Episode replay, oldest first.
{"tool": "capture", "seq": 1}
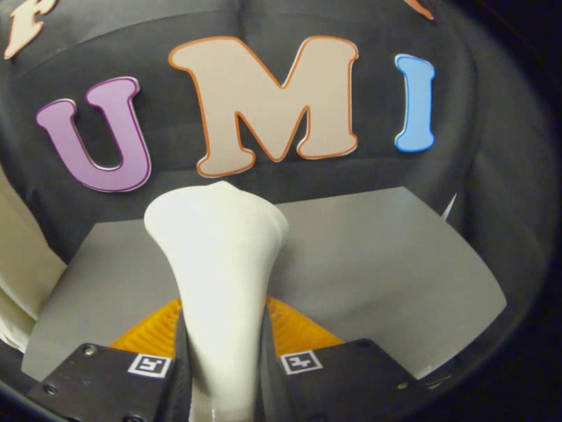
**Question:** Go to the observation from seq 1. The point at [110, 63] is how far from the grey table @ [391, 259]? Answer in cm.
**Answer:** 62.4 cm

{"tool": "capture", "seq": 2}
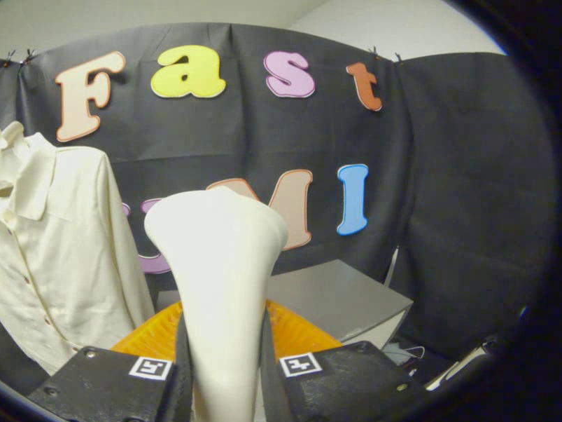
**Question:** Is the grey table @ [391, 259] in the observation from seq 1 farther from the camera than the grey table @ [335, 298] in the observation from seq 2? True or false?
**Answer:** false

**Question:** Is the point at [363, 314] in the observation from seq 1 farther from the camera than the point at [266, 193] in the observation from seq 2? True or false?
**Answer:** false

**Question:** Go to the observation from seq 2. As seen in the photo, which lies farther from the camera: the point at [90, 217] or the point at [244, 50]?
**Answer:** the point at [244, 50]

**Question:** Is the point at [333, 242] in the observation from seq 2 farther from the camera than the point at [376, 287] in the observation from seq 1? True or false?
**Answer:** true

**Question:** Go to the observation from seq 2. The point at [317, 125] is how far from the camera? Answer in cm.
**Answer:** 61.5 cm

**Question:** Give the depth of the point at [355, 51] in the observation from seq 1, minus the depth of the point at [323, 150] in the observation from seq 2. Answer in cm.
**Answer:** -29.5 cm

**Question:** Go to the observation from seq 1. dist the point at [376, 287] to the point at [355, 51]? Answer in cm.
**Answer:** 50.1 cm

